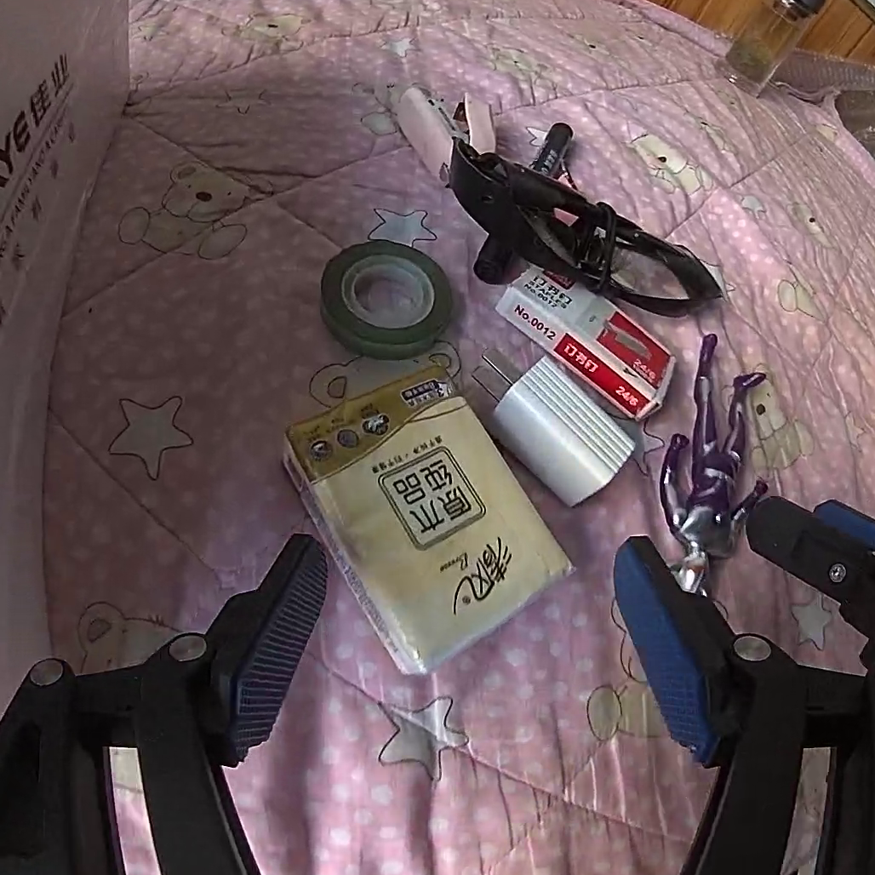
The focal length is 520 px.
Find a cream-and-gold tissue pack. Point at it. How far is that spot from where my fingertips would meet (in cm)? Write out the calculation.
Where the fingertips would meet: pixel (468, 542), depth ≈ 13.1 cm
Cream-and-gold tissue pack: pixel (420, 511), depth ≈ 13.4 cm
Forward = object depth − fingertip depth = 13.4 − 13.1 = 0.3 cm
Right of the fingertips ≈ -1.3 cm
Down from the fingertips ≈ -0.8 cm
Straight-line distance = √(forward² + right² + down²) = √(0.3² + (-1.3)² + (-0.8)²) = 1.6 cm
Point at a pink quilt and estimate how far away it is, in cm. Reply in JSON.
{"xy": [519, 791], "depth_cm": 12.7}
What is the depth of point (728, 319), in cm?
25.1
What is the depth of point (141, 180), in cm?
18.4
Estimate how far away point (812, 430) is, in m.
0.237
